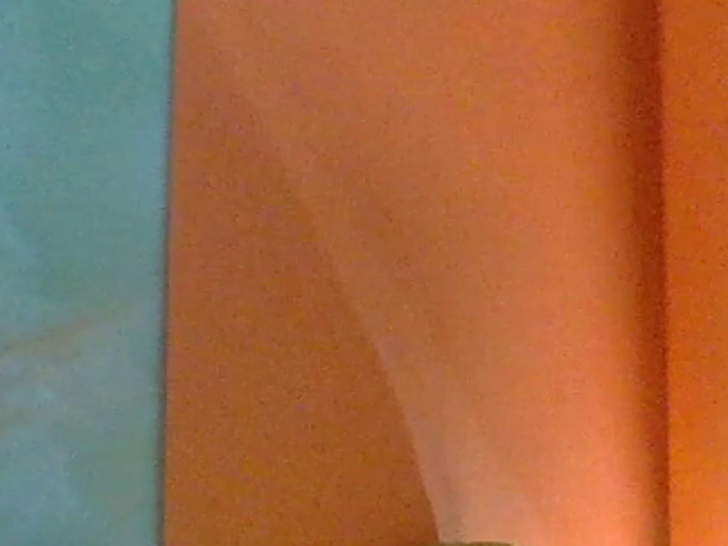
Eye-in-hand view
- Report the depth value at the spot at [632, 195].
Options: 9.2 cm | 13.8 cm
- 9.2 cm
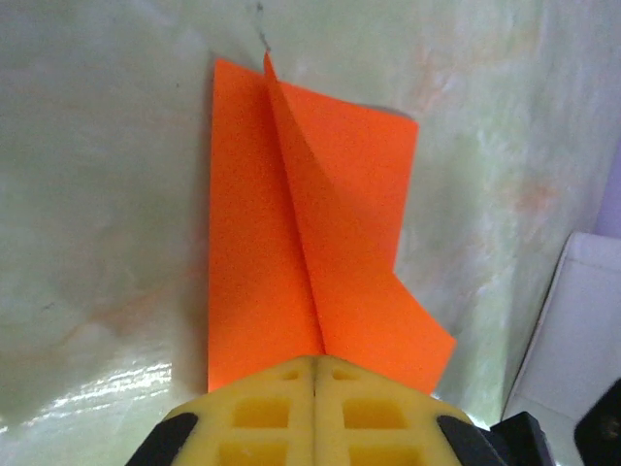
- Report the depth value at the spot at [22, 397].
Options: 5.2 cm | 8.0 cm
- 8.0 cm
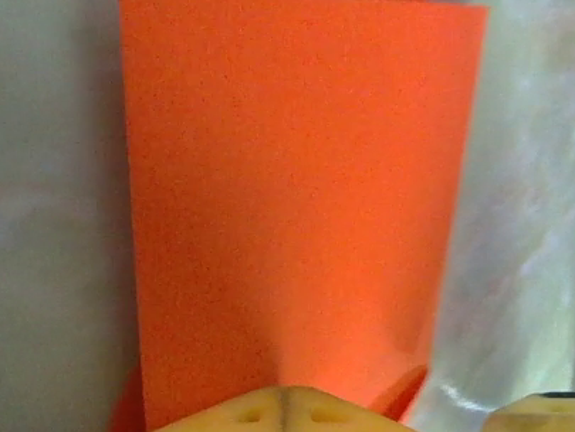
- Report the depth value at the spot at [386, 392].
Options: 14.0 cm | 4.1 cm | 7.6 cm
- 14.0 cm
